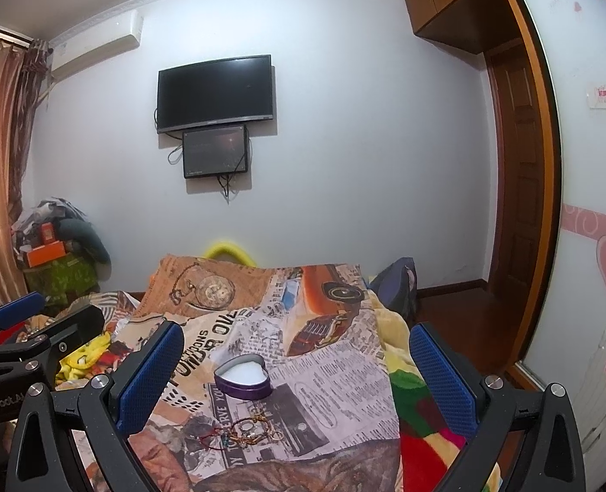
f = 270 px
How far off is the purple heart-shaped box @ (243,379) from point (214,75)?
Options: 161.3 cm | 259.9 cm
161.3 cm
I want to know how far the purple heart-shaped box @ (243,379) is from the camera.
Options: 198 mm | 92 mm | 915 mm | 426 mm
426 mm
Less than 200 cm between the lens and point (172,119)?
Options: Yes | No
Yes
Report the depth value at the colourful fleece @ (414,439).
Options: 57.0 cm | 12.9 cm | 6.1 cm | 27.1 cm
27.1 cm
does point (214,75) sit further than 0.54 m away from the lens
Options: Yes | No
Yes
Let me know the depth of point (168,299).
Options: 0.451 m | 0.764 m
0.764 m
